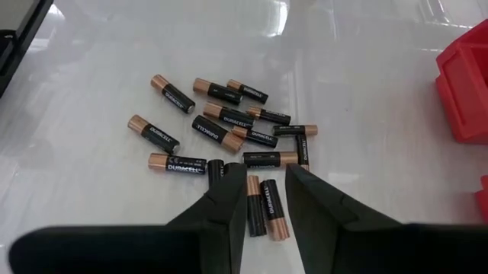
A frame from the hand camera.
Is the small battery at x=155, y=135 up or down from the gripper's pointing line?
Go down.

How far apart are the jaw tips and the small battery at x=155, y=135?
0.137 m away.

